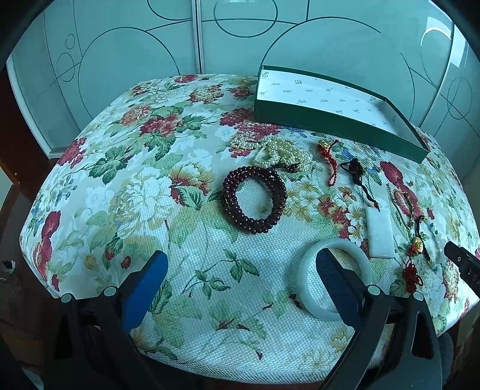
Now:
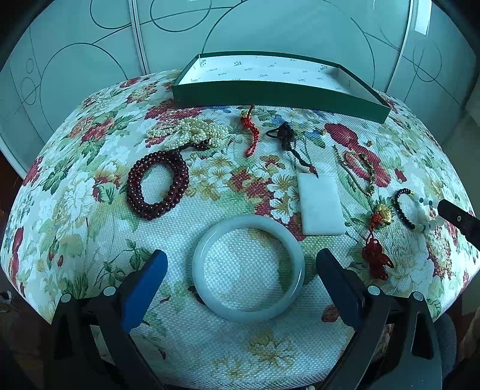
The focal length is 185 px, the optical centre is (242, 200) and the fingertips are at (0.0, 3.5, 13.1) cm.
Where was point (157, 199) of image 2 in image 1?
[256, 214]
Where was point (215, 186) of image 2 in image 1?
[307, 209]
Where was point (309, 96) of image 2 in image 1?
[369, 134]
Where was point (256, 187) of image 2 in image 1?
[338, 214]
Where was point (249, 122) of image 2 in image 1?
[327, 152]
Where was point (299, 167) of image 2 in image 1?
[366, 201]
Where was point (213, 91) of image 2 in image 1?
[293, 114]
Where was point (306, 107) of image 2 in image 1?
[365, 142]
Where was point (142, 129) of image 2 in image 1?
[221, 135]
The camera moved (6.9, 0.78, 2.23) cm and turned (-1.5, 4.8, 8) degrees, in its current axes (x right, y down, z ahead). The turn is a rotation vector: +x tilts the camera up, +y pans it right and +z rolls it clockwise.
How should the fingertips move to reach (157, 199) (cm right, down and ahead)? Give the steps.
Match in image 1: (256, 214)
Lens distortion: too large to triangulate
Depth by eye ~ 14.0 cm
Right of the camera ~ -7.0 cm
Down from the camera ~ -0.1 cm
From the fingertips = (right, down, depth) - fingertips = (-7.0, -0.1, 14.0) - (0.0, 3.5, 13.1) = (-7.0, -3.6, 0.9) cm
Is that point where the fingertips would close? no
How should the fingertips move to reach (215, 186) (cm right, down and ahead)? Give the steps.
Match in image 1: (307, 209)
Lens distortion: small
Without the rotation = (307, 209) rotated by (1.5, -4.8, -8) degrees = (290, 196)
Parallax in x = 290 - 215 = 75 px
Pixels from centre = 290 - 242 = 48 px
Depth = (focal length * move right - pixels from centre * move ahead) / parallax = (185 * 6.9 - 48 * 2.23) / 75 = (1276.5 - 107.04) / 75 = 1169.46 / 75 = 15.6 cm
Right of the camera = (x - centre x) * depth / focal length = (215 - 242) * 15.6 / 185 = -2.3 cm
Down from the camera = (y - centre y) * depth / focal length = (186 - 200) * 15.6 / 185 = -1.2 cm
From the fingertips = (right, down, depth) - fingertips = (-2.3, -1.2, 15.6) - (0.0, 3.5, 13.1) = (-2.3, -4.7, 2.5) cm
Is that point where the fingertips would close? no
